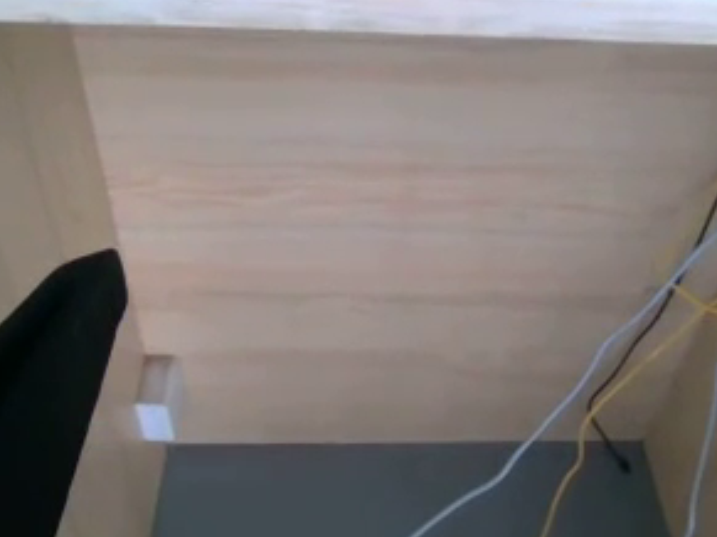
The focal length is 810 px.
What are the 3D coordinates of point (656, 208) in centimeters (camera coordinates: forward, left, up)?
(95.1, -34.9, 6.7)

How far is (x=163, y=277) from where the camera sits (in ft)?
3.27

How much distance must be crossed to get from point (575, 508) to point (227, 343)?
0.55m

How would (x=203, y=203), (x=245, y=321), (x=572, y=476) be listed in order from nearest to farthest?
(x=203, y=203) → (x=245, y=321) → (x=572, y=476)

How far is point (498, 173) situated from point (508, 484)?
0.51m

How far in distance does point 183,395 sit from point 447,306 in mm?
372

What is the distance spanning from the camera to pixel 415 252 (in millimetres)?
984

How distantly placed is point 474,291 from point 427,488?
0.33 metres

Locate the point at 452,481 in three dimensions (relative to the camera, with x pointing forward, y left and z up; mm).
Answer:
(1198, -143, -317)

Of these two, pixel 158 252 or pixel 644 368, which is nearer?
pixel 158 252

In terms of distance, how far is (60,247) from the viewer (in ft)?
2.47

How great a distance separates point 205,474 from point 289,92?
0.62m

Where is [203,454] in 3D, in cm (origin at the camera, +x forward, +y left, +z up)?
(122.9, 22.5, -28.0)

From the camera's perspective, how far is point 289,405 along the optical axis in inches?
46.06

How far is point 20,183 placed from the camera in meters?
0.66

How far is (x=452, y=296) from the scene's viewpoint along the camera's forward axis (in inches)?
40.78

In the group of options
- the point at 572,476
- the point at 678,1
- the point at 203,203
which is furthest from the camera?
the point at 572,476

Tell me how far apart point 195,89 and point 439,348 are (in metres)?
0.48

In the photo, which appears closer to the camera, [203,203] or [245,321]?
[203,203]

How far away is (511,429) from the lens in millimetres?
1234

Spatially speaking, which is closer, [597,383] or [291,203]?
[291,203]

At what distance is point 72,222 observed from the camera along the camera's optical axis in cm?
78.5

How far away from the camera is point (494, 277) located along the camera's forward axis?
1.02 metres
